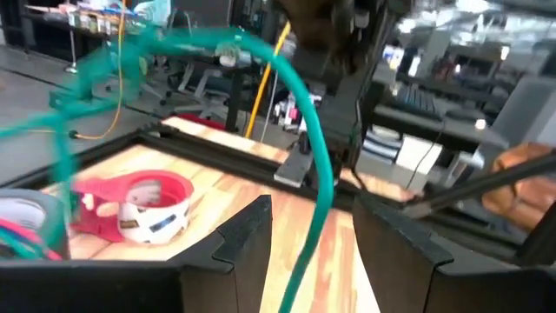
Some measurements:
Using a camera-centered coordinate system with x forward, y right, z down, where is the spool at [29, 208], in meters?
(0.254, -0.229, 0.044)
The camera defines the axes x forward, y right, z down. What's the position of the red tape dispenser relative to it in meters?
(0.373, -0.174, 0.046)
